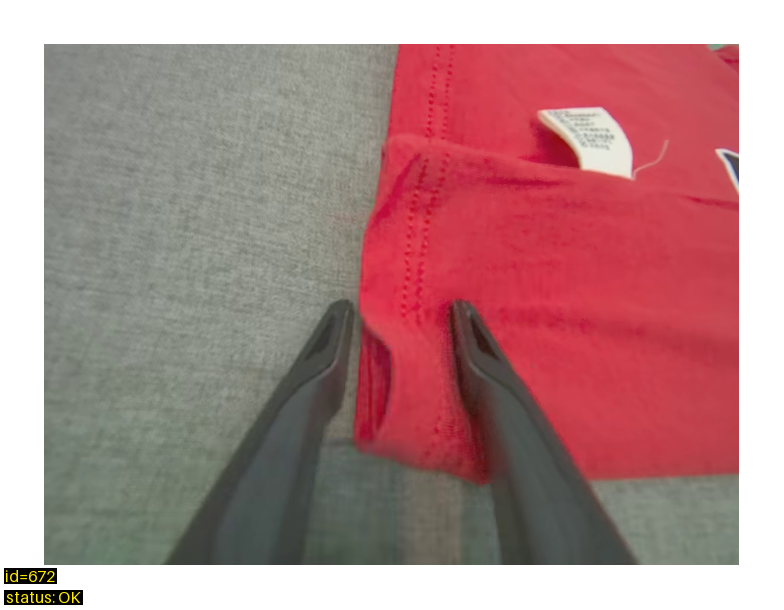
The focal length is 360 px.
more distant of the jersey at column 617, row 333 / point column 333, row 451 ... The jersey at column 617, row 333.
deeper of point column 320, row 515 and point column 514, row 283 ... Point column 514, row 283.
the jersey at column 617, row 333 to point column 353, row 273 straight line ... 8 cm.
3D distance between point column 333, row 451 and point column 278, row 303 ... 4 cm.
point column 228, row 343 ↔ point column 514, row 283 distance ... 8 cm.
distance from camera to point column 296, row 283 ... 9 cm.
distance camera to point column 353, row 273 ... 9 cm.
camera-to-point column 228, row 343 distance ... 8 cm.
